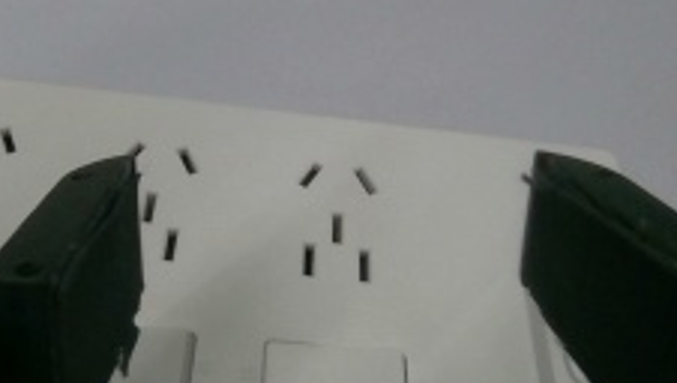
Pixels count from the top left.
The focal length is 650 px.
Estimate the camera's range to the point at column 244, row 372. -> Along the camera's viewing axis, the point at column 244, row 372 is 13.1 centimeters out.
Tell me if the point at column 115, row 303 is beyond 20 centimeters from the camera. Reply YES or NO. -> NO
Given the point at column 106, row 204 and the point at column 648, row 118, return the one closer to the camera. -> Looking at the point at column 106, row 204 and the point at column 648, row 118, what sits nearer the lens is the point at column 106, row 204.
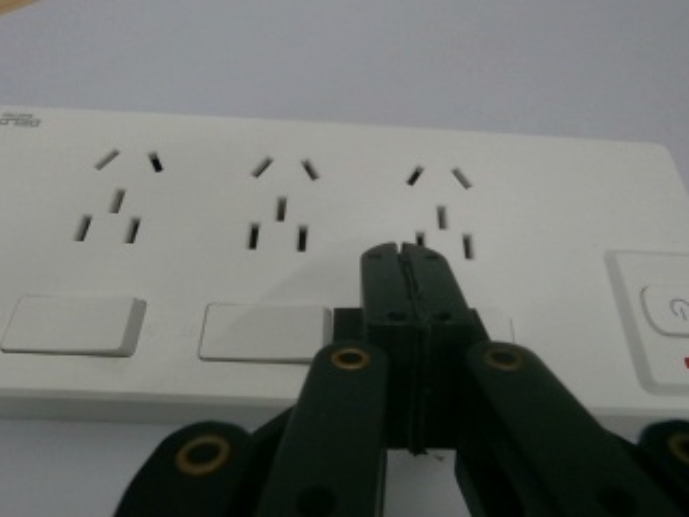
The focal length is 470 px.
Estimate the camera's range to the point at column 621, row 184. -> Along the camera's viewing axis, the point at column 621, row 184 is 13.8 centimeters out.
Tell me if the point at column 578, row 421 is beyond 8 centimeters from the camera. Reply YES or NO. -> NO
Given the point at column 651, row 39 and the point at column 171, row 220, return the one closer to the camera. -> Looking at the point at column 651, row 39 and the point at column 171, row 220, what sits nearer the lens is the point at column 171, row 220.
